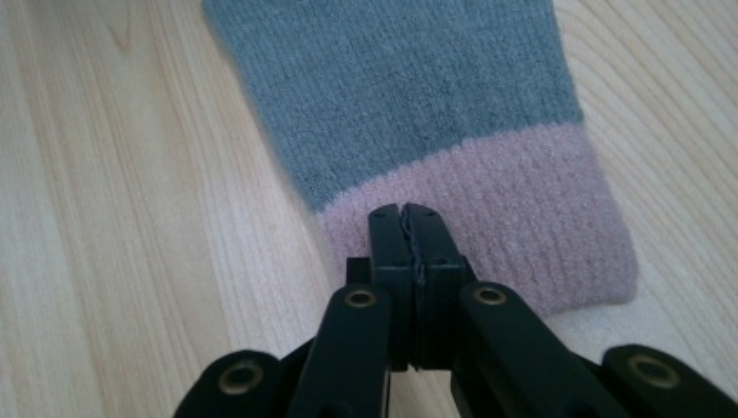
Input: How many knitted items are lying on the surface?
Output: There is one knitted item on the surface.
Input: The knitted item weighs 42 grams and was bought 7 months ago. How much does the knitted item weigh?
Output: The knitted item weighs 42 grams.
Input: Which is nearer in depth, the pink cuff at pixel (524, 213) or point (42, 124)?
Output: the pink cuff at pixel (524, 213)
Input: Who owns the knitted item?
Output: Can't tell from the photo.
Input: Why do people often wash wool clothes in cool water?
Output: Hot water can make wool shrink.
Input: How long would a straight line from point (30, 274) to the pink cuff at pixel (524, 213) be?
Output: about 163 mm
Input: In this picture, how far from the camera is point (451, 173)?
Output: about 104 mm
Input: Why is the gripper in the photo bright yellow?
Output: It isn't yellow; it's black.
